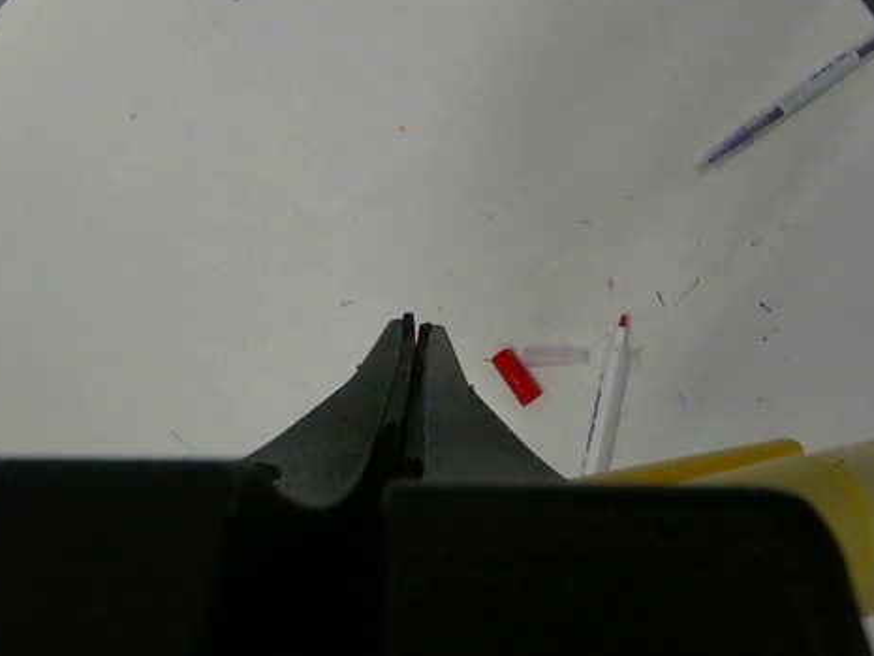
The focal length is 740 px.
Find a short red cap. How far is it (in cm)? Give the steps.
Position in the image: (504, 359)
Opposite edges: (499, 351), (532, 399)
Apparent size = sqrt((532 - 499)^2 + (399 - 351)^2) = 58 px
Actual size ≈ 3.0 cm
Distance from the camera = focal length * actual size / apparent size = 740 * 3.0 / 58 = 38.3 cm
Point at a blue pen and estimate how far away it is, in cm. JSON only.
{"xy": [839, 68], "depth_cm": 38.6}
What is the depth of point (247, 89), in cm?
46.1
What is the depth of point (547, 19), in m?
0.428
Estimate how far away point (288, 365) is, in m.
0.422
